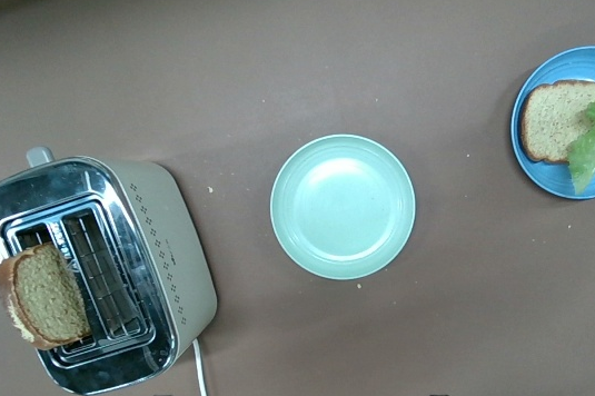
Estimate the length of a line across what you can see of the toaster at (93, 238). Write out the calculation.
True size: about 24.6 cm
Edge pixels: (59, 160), (155, 376)
Size in pixels = sqrt((155 - 59)^2 + (376 - 160)^2) = 236 px
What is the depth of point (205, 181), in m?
0.611
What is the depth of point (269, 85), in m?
0.590
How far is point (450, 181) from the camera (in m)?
0.607
